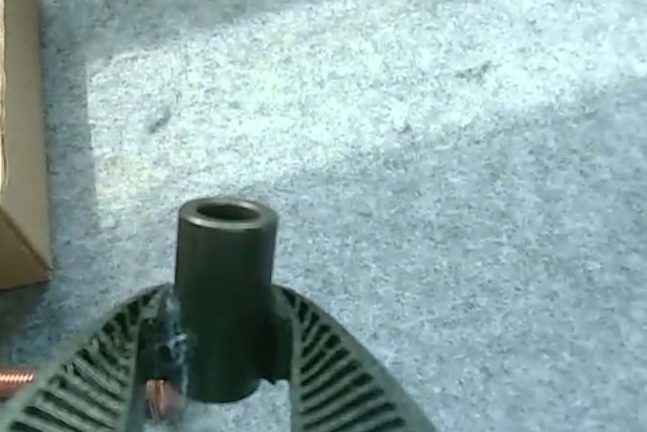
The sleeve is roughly 18 millimetres across.
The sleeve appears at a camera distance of 111 millimetres.
